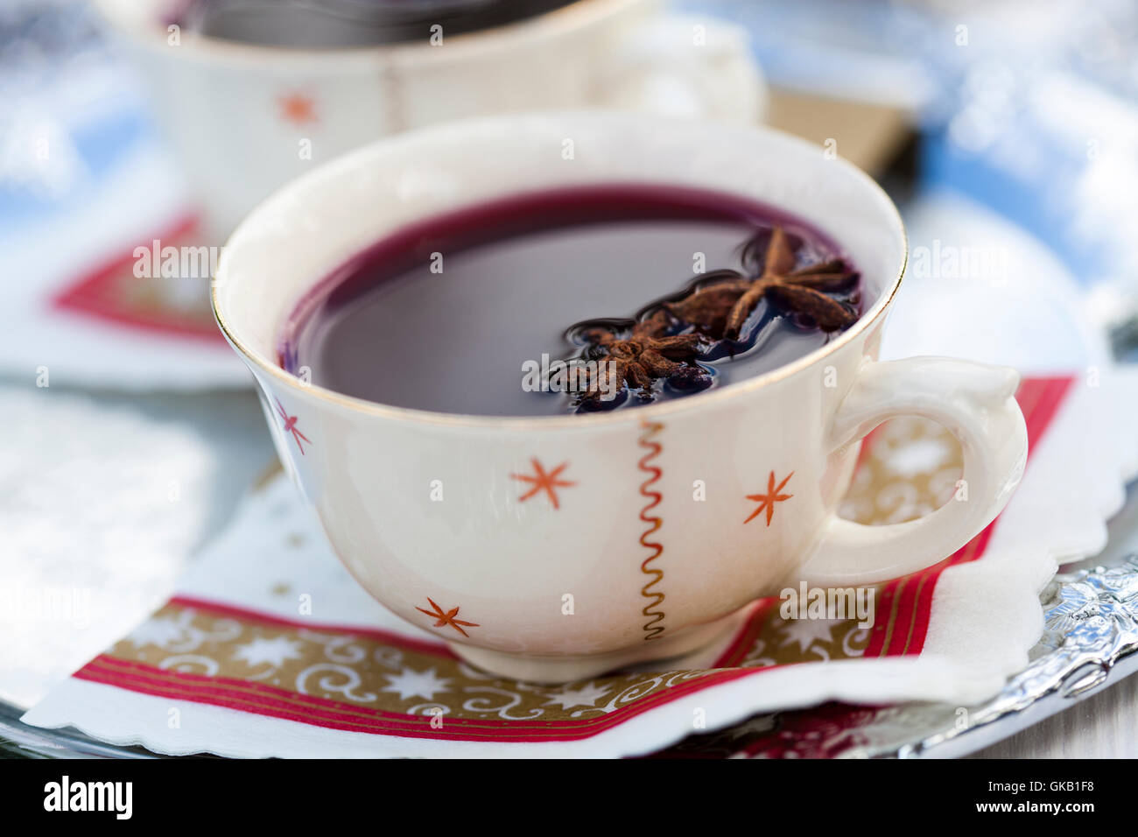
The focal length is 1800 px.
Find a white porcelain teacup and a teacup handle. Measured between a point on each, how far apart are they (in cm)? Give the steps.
White porcelain teacup: at (617, 459), depth ≈ 24.0 cm
Teacup handle: at (982, 474), depth ≈ 25.1 cm
Offset in the image plane ≈ 5.1 cm
Depth offset = 25.1 − 24.0 = 1.1 cm
Total distance = √(offset in the image plane² + depth offset²) = √(5.1² + 1.1²) = 5.2 cm
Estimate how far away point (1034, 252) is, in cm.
36.9
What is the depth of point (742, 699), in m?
0.243
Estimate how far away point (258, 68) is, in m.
0.350
